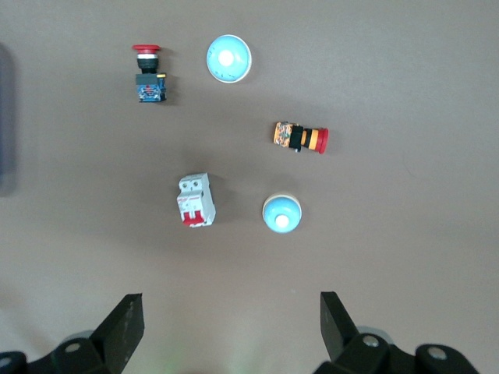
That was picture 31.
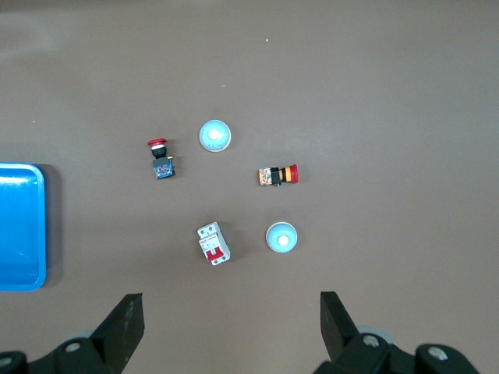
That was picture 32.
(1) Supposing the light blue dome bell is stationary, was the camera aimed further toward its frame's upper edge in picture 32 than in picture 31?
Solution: no
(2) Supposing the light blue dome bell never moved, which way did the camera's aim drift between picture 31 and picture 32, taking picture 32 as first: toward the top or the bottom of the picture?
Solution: the top
